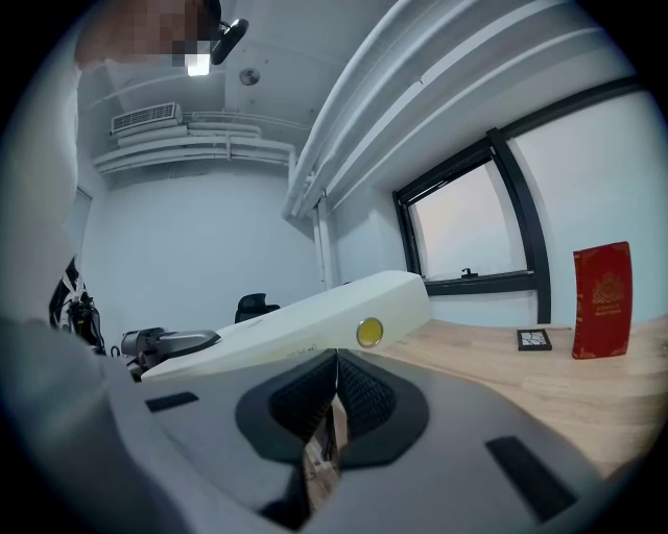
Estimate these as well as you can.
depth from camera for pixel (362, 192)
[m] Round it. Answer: 1.38 metres
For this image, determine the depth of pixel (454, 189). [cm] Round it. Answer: 91 centimetres
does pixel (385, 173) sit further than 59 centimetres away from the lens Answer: yes
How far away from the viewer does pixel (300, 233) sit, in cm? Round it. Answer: 213 centimetres
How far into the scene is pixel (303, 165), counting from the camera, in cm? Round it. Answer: 112 centimetres
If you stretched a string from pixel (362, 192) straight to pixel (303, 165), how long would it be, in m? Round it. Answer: 0.59 metres
